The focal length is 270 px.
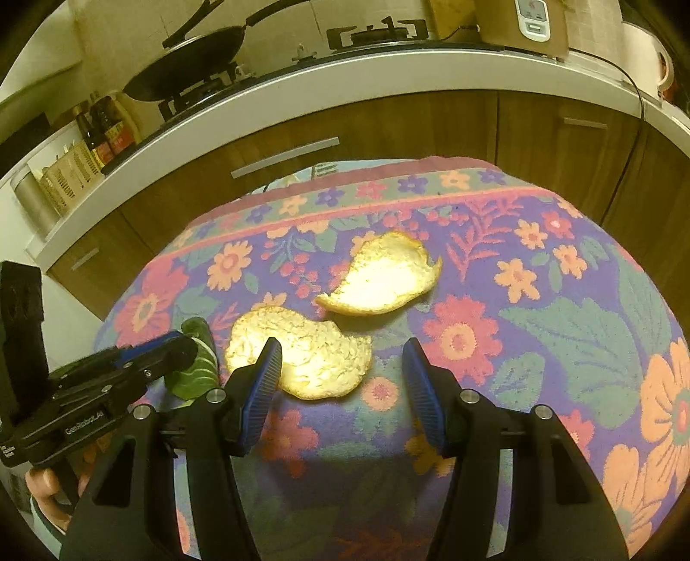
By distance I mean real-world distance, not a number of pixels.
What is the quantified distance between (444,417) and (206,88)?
674 mm

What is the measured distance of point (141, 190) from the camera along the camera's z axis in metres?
0.285

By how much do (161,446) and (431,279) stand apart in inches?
5.61

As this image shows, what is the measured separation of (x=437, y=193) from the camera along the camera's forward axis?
0.203 m

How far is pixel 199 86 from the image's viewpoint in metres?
0.409

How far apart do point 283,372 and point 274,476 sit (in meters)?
0.058

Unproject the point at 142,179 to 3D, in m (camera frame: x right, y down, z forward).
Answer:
(-0.285, -0.142, 0.272)

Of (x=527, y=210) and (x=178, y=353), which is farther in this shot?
(x=527, y=210)

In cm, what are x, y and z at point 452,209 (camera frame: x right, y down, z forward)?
(8.2, -5.5, 18.7)

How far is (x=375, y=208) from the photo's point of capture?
0.687ft

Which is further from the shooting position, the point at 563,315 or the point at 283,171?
the point at 283,171

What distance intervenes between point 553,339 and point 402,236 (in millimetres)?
107

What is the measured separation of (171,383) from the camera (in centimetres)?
13.4

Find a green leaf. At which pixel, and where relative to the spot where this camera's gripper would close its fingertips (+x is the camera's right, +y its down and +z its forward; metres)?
(196,367), offset (-0.092, 0.017, 0.010)

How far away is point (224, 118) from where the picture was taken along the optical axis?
0.241 meters

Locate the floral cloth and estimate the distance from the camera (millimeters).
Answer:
(539,268), 135 millimeters

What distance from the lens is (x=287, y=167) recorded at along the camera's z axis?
309 millimetres

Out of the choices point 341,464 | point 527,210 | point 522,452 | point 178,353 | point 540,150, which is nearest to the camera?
point 522,452

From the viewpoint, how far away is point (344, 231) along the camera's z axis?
20.2 centimetres
